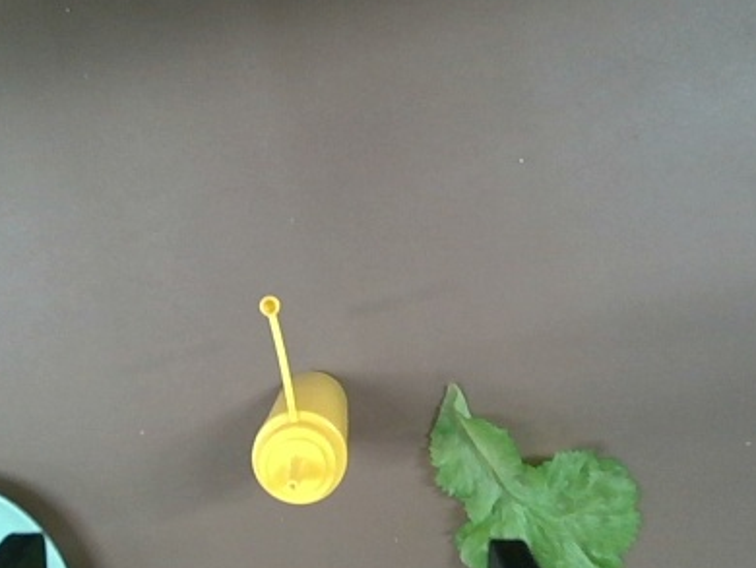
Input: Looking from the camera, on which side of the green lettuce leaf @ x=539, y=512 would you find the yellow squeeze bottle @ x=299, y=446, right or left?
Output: left
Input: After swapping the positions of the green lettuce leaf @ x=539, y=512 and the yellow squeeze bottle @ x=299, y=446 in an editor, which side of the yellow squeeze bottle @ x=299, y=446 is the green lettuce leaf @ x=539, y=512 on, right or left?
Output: left
